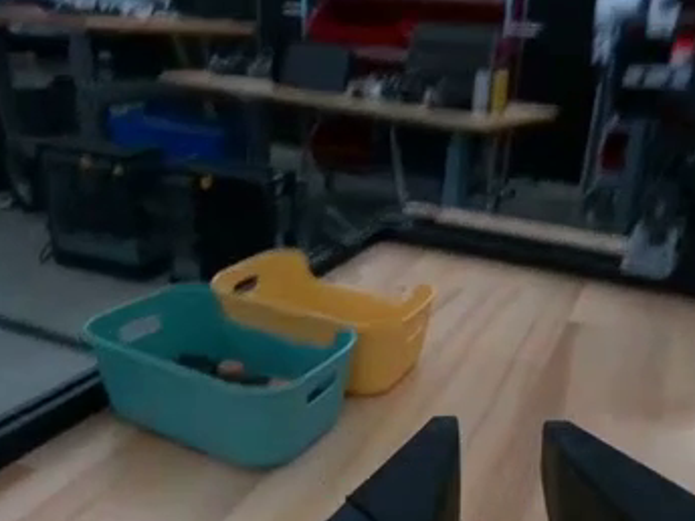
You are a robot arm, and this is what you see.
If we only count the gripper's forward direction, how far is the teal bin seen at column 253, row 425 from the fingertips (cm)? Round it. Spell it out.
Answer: twenty-three centimetres
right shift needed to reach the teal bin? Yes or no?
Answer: no
